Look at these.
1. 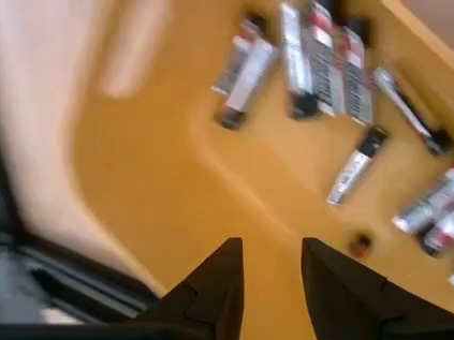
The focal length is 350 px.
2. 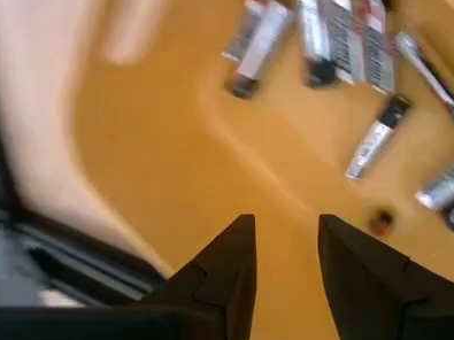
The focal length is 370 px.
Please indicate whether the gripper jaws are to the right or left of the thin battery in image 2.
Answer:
left
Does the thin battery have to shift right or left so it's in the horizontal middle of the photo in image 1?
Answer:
left
